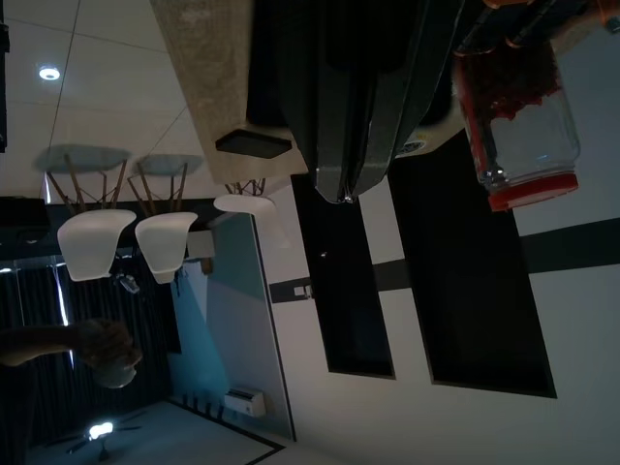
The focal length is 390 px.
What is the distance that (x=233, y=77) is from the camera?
54.3 centimetres

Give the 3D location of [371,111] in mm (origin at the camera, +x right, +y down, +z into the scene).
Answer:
(12, -24, 73)

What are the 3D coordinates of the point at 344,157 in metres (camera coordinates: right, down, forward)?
(0.008, -0.018, 0.083)

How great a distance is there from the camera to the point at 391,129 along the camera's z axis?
3.07 inches

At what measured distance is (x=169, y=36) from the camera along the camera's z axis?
43.6 centimetres

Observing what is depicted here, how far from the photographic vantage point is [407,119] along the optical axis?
0.255 ft

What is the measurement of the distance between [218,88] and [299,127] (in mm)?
537

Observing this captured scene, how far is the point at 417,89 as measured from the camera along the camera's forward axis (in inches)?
2.86

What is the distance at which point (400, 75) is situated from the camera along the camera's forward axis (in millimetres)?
68

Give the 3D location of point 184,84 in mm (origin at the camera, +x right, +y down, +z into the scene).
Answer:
(-174, -215, 532)

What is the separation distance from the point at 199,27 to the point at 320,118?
1.417ft

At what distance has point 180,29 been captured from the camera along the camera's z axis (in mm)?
425

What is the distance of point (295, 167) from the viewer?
88.4cm

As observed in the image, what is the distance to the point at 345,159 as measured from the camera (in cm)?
8.4
